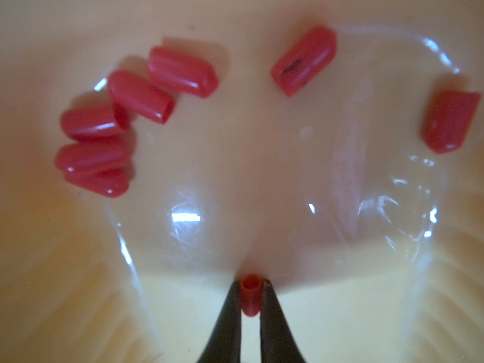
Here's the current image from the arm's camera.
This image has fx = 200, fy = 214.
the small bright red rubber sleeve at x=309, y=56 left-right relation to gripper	right
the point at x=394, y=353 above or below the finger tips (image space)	below
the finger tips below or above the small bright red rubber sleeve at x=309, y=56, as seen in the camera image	below
